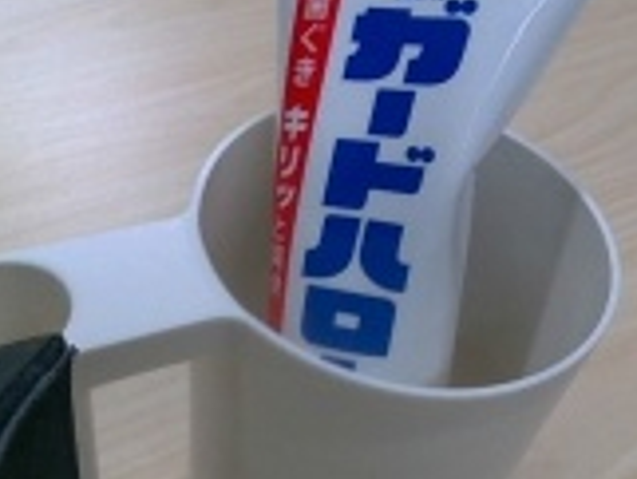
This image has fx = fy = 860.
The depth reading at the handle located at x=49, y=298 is 13.3 cm.
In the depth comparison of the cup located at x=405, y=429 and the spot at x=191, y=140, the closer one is the cup located at x=405, y=429.
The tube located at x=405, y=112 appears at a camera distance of 13.8 cm.
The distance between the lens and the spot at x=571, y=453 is 23.8 cm.
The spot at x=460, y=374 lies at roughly 19.8 cm from the camera.
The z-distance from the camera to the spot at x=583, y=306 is 15.5 cm.
